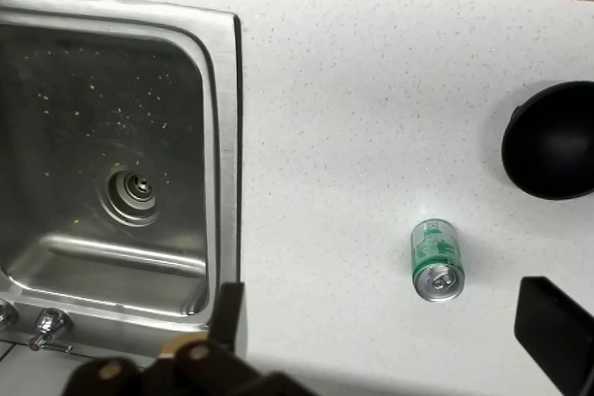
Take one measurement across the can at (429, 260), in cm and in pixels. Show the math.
Actual size ~ 5.4 cm
Edges: (411, 261), (461, 259)
Size in the image = sqrt((461 - 411)**2 + (261 - 259)**2) = 50 px
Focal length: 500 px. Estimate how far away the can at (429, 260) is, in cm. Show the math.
Distance = focal length * actual size / size in the image = 500 * 5.4 / 50 = 54.0 cm
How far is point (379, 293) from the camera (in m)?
0.710
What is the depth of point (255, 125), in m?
0.612
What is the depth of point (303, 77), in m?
0.571
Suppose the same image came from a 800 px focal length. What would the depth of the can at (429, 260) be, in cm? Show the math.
Distance = focal length * actual size / size in the image = 800 * 5.4 / 50 = 86.4 cm
